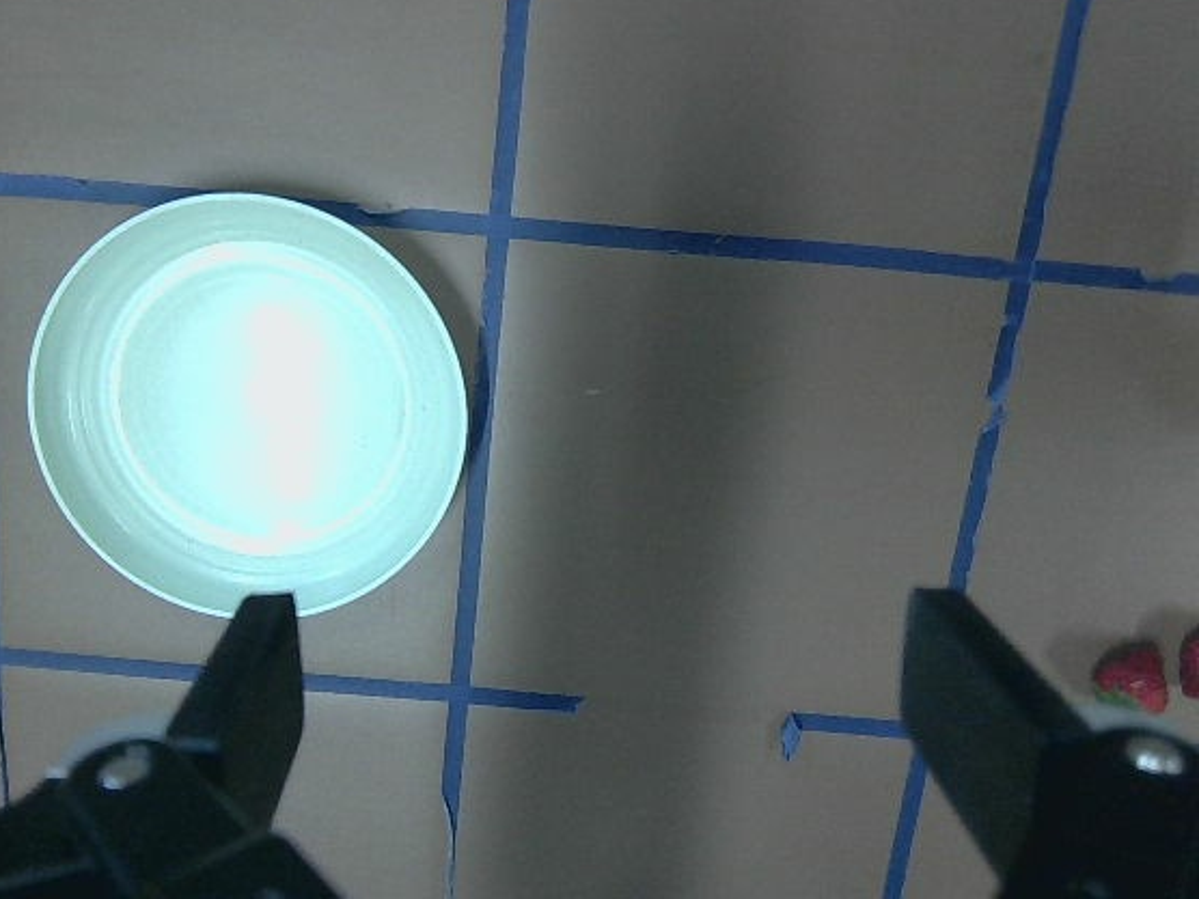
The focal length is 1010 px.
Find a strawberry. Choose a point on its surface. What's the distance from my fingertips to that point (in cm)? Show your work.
Where the fingertips would meet: at (599, 622), depth ≈ 15.9 cm
Strawberry: at (1128, 673), depth ≈ 48.8 cm
Forward = object depth - fingertip depth = 48.8 - 15.9 = 32.9 cm
Right of the fingertips ≈ 28.2 cm
Down from the fingertips ≈ 10.6 cm
Straight-line distance = √(forward² + right² + down²) = √(32.9² + 28.2² + 10.6²) = 44.6 cm
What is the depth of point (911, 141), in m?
0.44
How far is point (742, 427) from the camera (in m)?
0.47
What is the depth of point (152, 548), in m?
0.47
